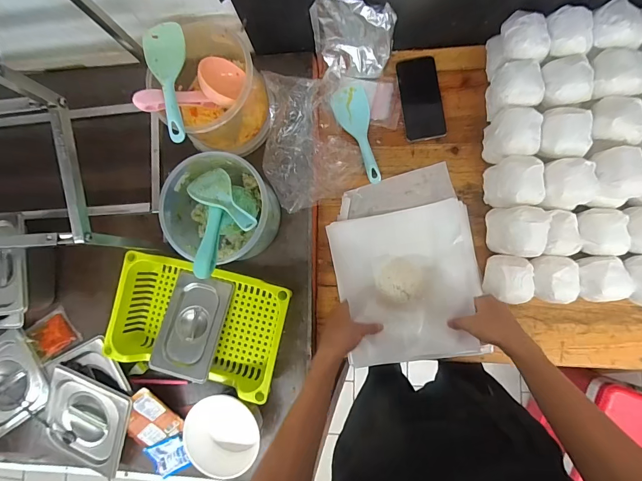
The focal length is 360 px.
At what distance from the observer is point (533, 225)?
1.819ft

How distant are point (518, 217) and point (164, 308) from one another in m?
0.64

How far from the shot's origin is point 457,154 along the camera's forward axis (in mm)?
674

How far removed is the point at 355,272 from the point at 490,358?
0.28 m

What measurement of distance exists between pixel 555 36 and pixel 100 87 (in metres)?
0.85

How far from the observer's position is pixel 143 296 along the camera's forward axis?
2.156 ft

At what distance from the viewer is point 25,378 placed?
0.70 meters

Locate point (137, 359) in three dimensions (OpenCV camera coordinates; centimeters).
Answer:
(-32.5, 21.1, 63.4)

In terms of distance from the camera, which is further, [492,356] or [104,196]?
[104,196]

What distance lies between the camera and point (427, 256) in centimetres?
64.1

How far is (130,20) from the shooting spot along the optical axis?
0.59m

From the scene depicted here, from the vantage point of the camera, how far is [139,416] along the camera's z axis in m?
0.63

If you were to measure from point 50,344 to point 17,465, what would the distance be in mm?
252

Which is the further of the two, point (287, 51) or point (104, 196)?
point (104, 196)

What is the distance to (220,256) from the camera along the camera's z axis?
62.4 cm

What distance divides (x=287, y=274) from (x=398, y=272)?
20.0 cm

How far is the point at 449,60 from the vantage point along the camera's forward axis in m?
0.68

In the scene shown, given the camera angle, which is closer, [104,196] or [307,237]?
[307,237]

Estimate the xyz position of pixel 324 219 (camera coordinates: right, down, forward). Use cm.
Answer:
(0.7, -4.0, 69.8)

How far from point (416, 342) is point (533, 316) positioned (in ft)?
0.69

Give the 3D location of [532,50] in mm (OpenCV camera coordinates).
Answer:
(342, -308, 580)
